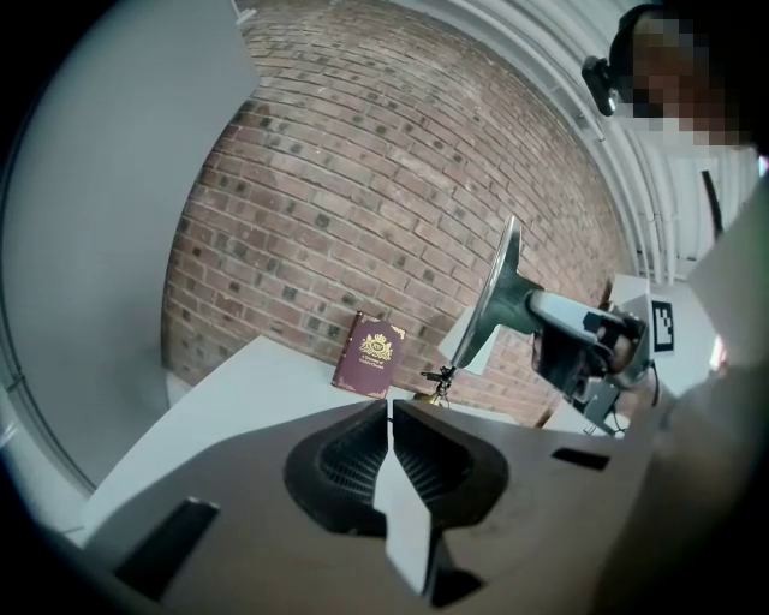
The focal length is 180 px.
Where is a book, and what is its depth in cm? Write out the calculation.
Position in the image: (369, 357)
Edge pixels: (357, 391), (383, 320)
Apparent size = sqrt((383 - 357)**2 + (391 - 320)**2) = 76 px
True size ~ 21.7 cm
Distance = focal length * true size / apparent size = 180 * 21.7 / 76 = 51.4 cm
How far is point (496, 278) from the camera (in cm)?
17.2
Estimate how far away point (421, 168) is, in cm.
48.1
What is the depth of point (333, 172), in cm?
44.5
